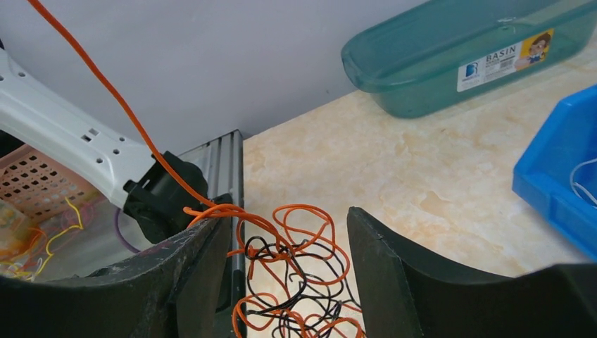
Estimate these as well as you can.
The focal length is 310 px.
How far should the hand move laterally to line up with the blue bin at [562, 147]? Measure in millimeters. Count right as positive.
231
how far is the blue bin at [562, 147] in front of gripper along the direction its pointing
Measure in millimeters.
101
